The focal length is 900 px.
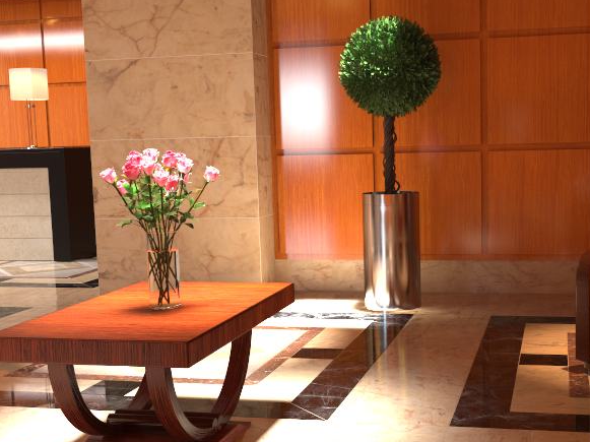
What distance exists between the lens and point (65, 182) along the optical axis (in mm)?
9189

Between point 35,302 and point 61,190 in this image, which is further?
point 61,190

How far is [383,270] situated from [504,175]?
1.22 meters

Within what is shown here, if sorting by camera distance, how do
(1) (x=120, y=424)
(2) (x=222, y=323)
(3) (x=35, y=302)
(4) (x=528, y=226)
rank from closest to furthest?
(2) (x=222, y=323) → (1) (x=120, y=424) → (4) (x=528, y=226) → (3) (x=35, y=302)

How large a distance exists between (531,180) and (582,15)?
119 centimetres

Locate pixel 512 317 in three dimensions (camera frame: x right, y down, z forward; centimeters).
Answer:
(138, 61, 564)

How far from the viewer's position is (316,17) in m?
6.73

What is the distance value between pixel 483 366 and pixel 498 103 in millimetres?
2562

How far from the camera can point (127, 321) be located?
3174 mm

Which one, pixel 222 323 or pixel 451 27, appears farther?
pixel 451 27

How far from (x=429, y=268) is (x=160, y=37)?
2.62 metres

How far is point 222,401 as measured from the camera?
11.8 feet

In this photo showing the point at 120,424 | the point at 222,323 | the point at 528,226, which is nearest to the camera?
the point at 222,323

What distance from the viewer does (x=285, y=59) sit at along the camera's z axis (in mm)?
6823

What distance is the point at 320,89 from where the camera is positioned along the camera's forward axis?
677 centimetres

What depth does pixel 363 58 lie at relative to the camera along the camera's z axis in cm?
584

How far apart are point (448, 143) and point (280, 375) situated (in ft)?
9.02

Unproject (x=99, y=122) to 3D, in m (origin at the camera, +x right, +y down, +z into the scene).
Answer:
(-1.48, -0.74, 6.95)

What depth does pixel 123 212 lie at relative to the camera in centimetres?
697

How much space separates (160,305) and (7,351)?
596 millimetres

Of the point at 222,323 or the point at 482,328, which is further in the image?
the point at 482,328

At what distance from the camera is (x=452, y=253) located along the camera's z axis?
21.6ft

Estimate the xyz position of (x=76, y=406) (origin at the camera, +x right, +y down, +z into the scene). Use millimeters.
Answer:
(-756, 646, 3161)
